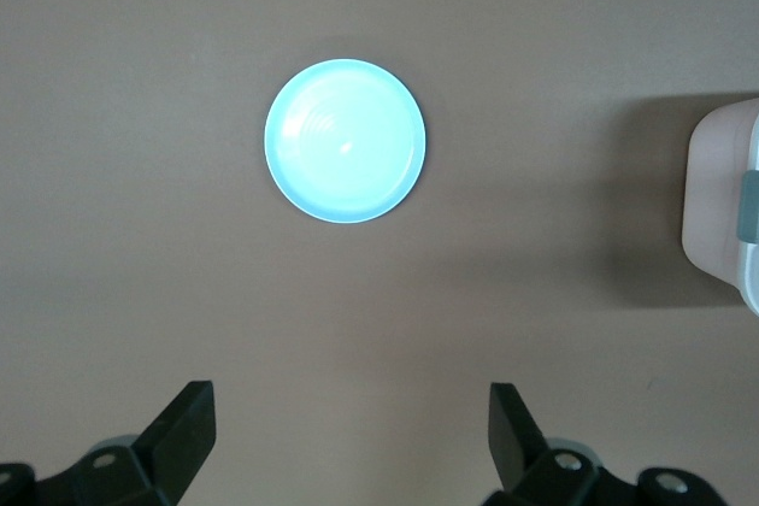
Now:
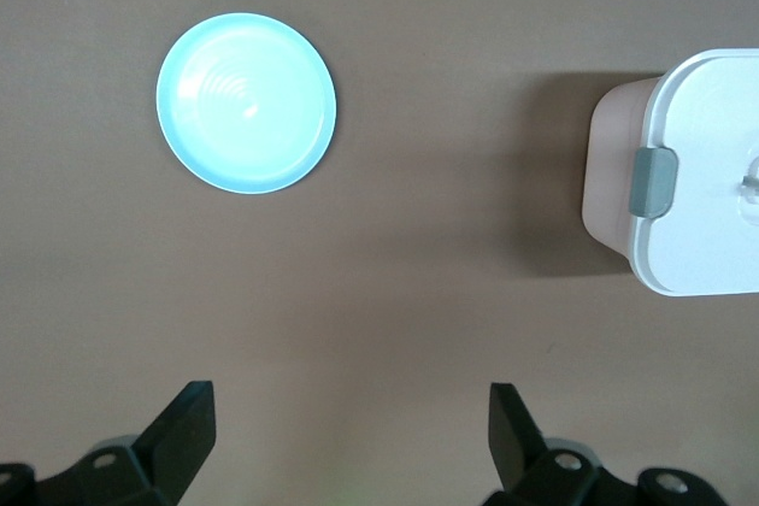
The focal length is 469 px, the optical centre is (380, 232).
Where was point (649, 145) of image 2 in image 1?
[758, 168]
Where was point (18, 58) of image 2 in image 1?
[155, 109]
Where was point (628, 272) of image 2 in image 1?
[740, 304]
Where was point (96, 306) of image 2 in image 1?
[207, 325]
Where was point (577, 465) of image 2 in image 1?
on the gripper
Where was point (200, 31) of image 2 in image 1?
[305, 77]
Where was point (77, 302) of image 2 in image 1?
[192, 322]
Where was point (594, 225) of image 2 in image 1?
[696, 253]
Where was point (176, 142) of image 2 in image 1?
[280, 177]
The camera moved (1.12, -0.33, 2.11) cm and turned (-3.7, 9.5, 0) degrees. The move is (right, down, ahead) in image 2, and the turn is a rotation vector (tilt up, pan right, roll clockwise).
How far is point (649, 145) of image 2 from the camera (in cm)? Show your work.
Same point in image 1: (758, 168)
Lens distortion: small
With the camera's turn undone = (758, 168) rotated by (3.7, -9.5, 0) degrees = (647, 145)
Parallax in x = 647 - 649 = -2 px, too small to triangulate
Depth: about 43.0 cm
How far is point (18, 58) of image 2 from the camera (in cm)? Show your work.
Same point in image 1: (155, 109)
Lens distortion: small
With the camera's turn undone = (155, 109) rotated by (3.7, -9.5, 0) degrees = (44, 61)
Parallax in x = 44 - 18 = 26 px
Pixels from centre = 44 - 380 = -336 px
Depth = (focal length * move right - pixels from centre * move ahead) / parallax = (469 * 1.12 - (-336) * 2.11) / 26 = (525.28 - (-708.96)) / 26 = 1234.24 / 26 = 47.5 cm
